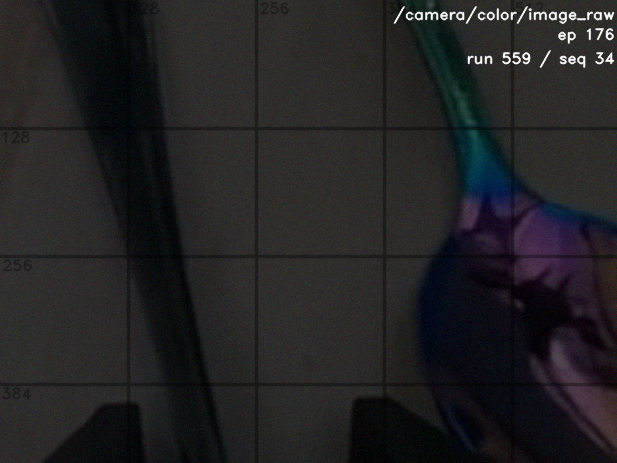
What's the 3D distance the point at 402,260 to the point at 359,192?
about 1 centimetre
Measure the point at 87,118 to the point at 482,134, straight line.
about 4 centimetres
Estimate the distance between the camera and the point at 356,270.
about 11 centimetres
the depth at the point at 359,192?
about 11 centimetres
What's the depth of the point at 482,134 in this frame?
about 11 centimetres
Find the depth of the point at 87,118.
about 11 centimetres
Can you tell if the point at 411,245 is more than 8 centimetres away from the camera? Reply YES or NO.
YES
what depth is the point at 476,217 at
about 11 centimetres
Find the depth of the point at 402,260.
about 11 centimetres
